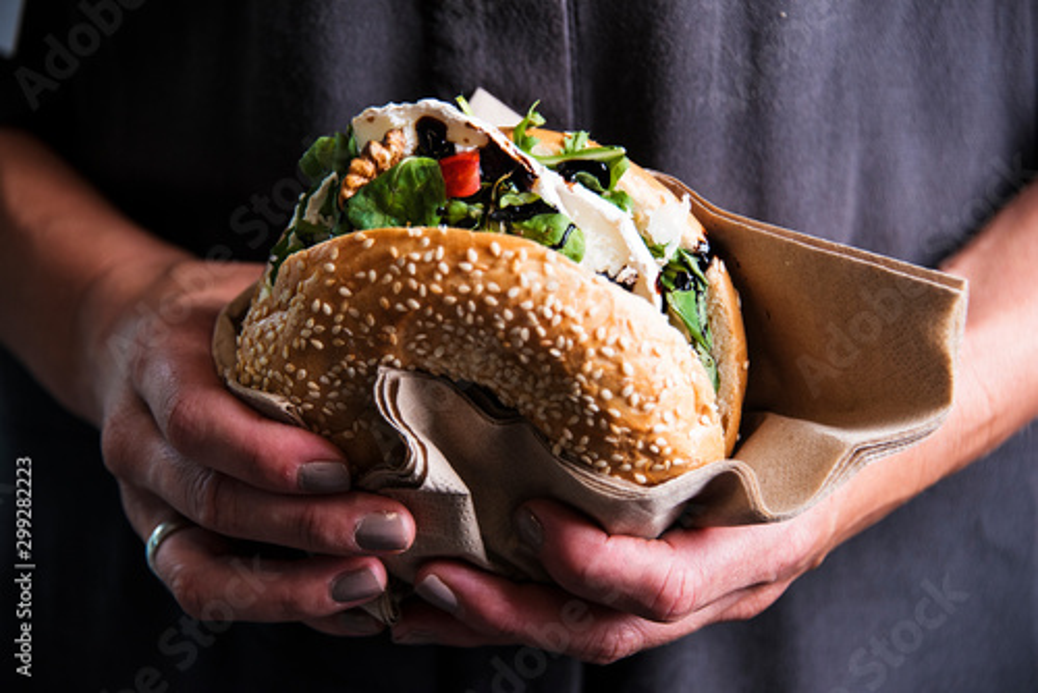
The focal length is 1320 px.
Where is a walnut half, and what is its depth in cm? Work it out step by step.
Pixel: (372, 162)
Endpoints: (339, 196), (401, 133)
Span in the image = sqrt((401 - 339)^2 + (196 - 133)^2) = 88 px
Real span: about 2.2 cm
Depth = focal length * real span / span in the image = 1320 * 2.2 / 88 = 33.0 cm
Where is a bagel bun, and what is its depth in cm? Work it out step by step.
Pixel: (501, 314)
Endpoints: (268, 268), (746, 355)
Span in the image = sqrt((746 - 268)^2 + (355 - 268)^2) = 486 px
Real span: about 11.9 cm
Depth = focal length * real span / span in the image = 1320 * 11.9 / 486 = 32.3 cm
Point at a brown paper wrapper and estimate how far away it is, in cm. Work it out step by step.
Pixel: (794, 411)
Endpoints: (358, 486), (962, 330)
Span in the image = sqrt((962 - 358)^2 + (486 - 330)^2) = 624 px
Real span: about 16.2 cm
Depth = focal length * real span / span in the image = 1320 * 16.2 / 624 = 34.3 cm
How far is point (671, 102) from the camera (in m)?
0.426
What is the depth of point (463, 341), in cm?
31.9
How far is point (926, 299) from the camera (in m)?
0.335
